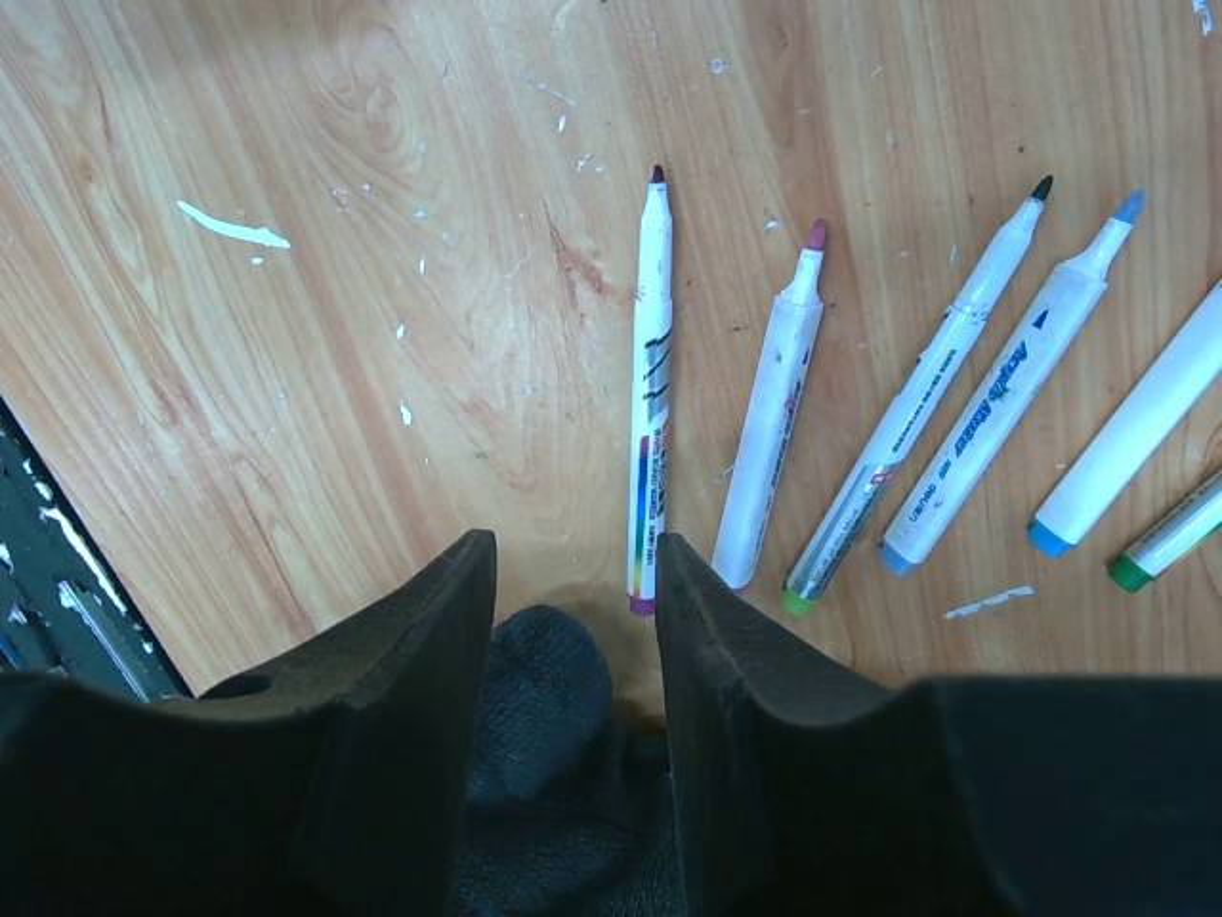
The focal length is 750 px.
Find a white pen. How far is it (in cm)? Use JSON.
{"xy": [1075, 285], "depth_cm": 17.7}
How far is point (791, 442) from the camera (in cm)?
21.3
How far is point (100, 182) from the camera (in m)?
0.21
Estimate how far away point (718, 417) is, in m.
0.21
